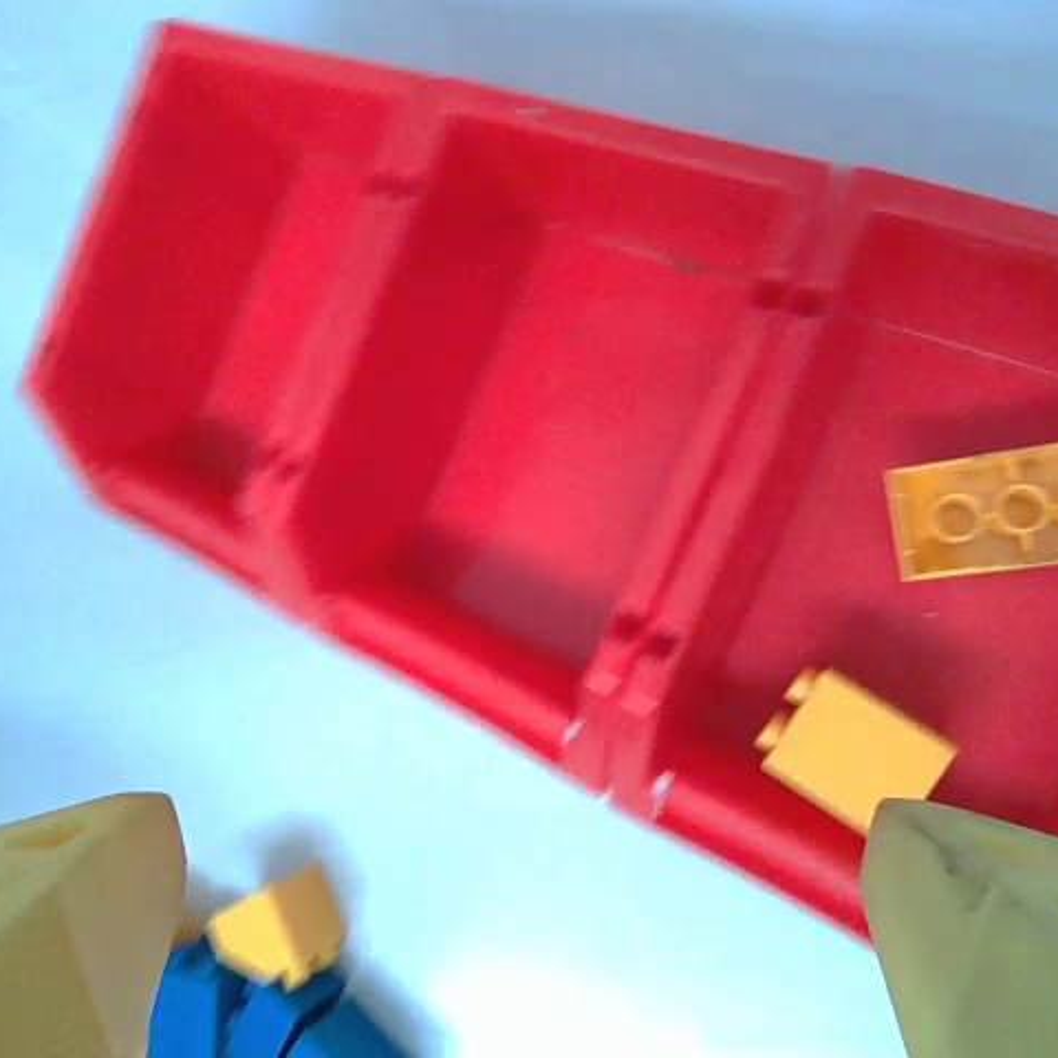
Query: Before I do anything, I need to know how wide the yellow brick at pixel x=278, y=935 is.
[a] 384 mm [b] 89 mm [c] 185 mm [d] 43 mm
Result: d
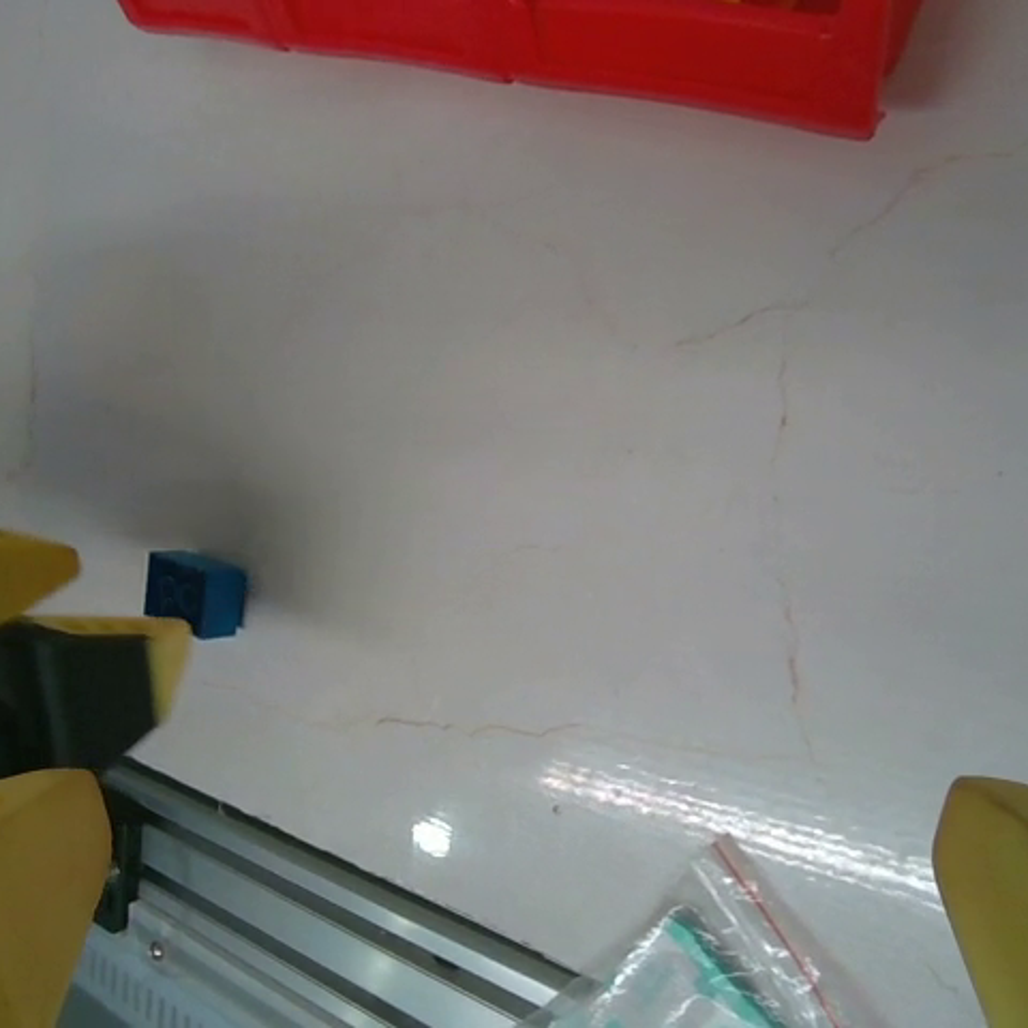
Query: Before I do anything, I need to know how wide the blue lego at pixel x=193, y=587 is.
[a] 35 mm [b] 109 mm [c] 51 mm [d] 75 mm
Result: a
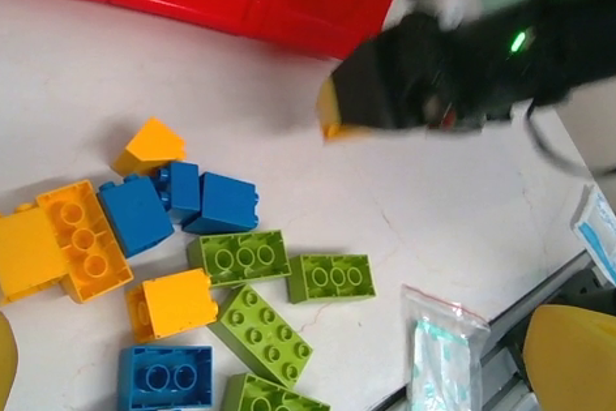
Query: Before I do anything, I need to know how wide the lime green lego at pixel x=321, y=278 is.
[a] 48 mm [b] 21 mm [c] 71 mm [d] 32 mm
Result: d
